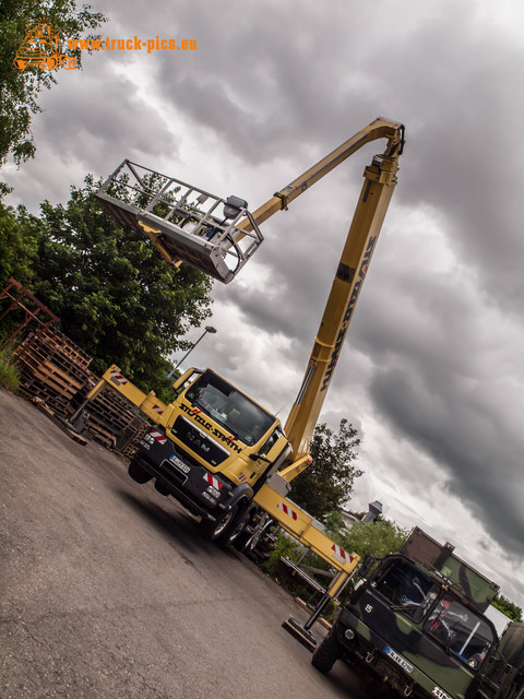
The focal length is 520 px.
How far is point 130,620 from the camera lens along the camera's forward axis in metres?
4.19

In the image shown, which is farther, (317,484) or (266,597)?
(317,484)

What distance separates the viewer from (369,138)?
10906mm

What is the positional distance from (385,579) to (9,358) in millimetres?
9804

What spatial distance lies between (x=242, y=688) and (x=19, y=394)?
992 centimetres

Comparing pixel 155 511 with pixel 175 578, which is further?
pixel 155 511

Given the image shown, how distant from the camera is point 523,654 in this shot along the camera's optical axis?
831 centimetres

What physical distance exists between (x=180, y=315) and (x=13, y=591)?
19.9 metres

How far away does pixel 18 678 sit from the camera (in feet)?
8.71

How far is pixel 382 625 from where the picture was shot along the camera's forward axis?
23.6ft

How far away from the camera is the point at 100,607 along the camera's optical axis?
405cm

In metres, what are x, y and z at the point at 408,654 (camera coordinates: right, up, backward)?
(1.95, -4.05, -6.94)

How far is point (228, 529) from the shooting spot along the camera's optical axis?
380 inches

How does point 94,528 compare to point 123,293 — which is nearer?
point 94,528

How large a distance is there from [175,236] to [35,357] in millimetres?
7401

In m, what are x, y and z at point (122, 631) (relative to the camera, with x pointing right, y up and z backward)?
(-1.04, -2.11, -3.90)

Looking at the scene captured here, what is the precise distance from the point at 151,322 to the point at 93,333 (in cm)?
262

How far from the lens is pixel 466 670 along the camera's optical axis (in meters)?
6.86

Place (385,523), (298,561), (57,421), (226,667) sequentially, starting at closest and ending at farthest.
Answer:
(226,667)
(57,421)
(298,561)
(385,523)

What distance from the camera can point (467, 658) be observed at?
6973mm

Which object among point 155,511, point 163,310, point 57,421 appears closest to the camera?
point 155,511

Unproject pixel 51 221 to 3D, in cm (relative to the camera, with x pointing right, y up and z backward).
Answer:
(-838, 511, -2084)

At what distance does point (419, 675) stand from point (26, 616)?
18.5ft
